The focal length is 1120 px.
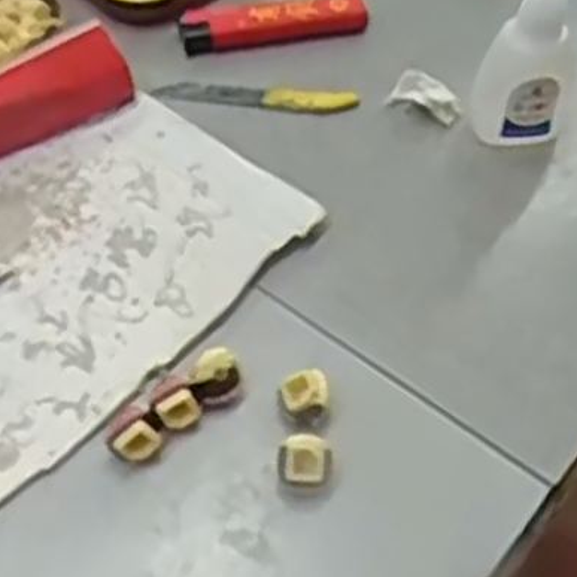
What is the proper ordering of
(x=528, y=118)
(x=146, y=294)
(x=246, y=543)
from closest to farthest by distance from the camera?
(x=246, y=543)
(x=146, y=294)
(x=528, y=118)

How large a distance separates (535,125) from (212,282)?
0.455ft

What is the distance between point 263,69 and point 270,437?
0.172m

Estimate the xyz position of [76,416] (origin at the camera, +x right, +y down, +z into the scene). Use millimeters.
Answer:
(-66, 40, 353)

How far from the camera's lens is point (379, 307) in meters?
0.381

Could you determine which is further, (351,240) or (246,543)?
(351,240)

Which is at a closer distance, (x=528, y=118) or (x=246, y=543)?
(x=246, y=543)

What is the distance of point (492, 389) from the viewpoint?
1.213ft

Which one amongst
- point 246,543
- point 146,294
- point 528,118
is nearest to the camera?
point 246,543

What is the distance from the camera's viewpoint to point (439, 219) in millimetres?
407

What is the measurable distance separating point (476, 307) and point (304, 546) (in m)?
0.104

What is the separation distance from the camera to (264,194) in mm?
403

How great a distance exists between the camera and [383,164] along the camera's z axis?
1.373 feet

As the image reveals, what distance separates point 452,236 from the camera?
40.4 centimetres

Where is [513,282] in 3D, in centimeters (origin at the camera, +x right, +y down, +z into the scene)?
(7.8, -0.2, 39.6)

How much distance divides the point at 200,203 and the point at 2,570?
0.144 meters

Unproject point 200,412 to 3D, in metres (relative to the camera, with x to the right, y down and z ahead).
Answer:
(-0.027, 0.038, 0.350)

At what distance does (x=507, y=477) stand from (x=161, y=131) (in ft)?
0.594

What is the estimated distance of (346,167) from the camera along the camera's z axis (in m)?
0.412

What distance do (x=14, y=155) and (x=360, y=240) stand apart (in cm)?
13.3

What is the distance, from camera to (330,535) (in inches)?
13.26

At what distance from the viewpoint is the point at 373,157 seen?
0.421 m

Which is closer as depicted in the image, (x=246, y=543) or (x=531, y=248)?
(x=246, y=543)
